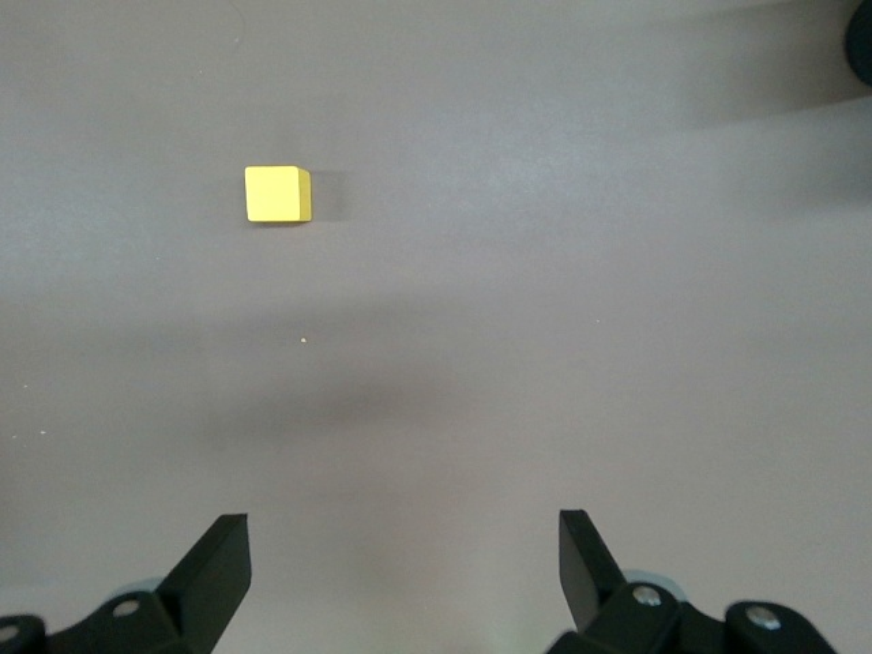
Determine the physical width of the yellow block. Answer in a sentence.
A gripper closing on the yellow block needs an opening of about 5.7 cm.

